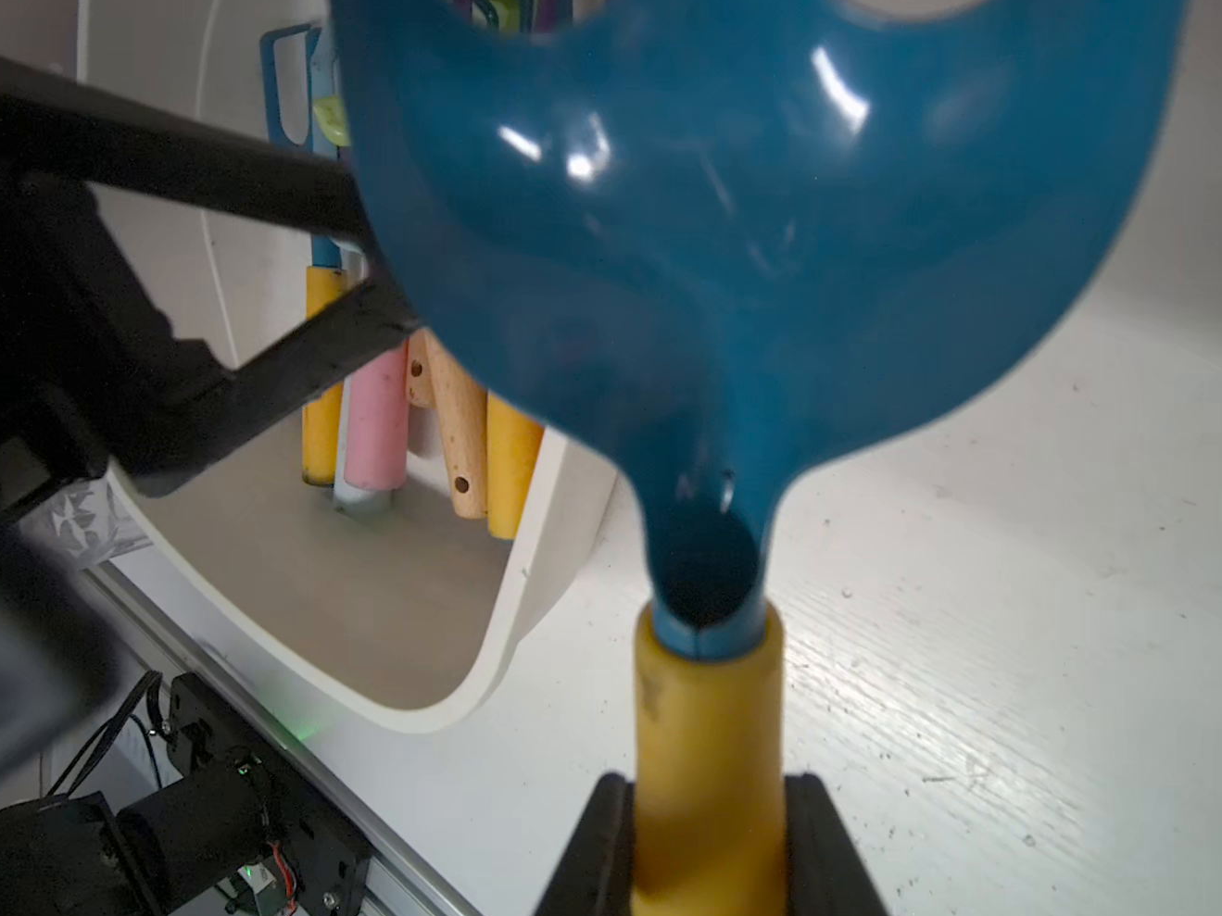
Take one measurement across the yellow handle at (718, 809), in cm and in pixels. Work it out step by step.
Real span: about 1.8 cm
Edge pixels: (634, 809), (784, 809)
Span in the image = 784 - 634 = 150 px
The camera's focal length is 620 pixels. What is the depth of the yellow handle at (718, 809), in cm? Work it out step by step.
Depth = focal length * real span / span in the image = 620 * 1.8 / 150 = 7.4 cm
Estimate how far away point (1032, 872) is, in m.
0.208
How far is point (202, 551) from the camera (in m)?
0.271
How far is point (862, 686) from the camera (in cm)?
22.6
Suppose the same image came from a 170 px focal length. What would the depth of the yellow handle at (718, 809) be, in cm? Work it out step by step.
Depth = focal length * real span / span in the image = 170 * 1.8 / 150 = 2.0 cm
